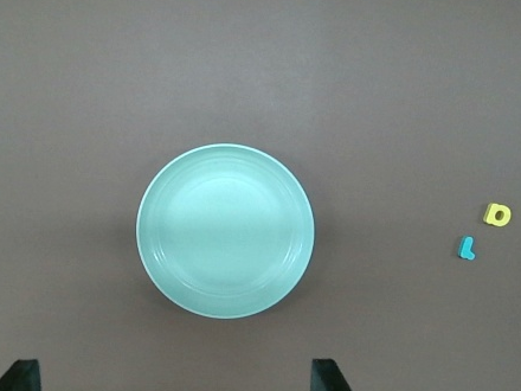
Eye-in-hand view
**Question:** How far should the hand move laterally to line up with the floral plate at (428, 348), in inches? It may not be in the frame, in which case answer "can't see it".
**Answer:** can't see it

